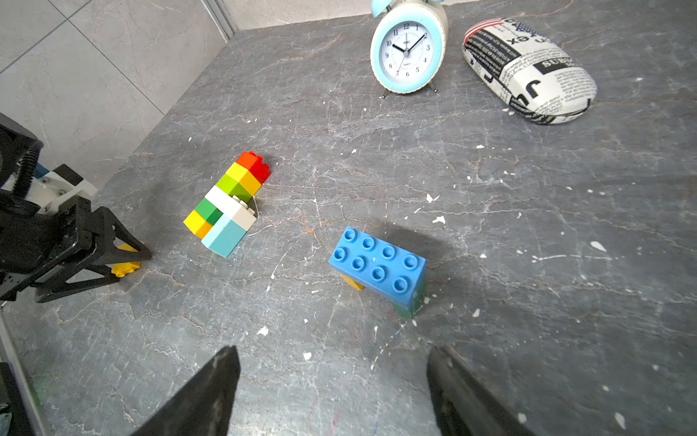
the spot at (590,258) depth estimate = 18 centimeters.
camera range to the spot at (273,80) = 45 centimeters.
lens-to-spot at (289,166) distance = 33 centimeters.
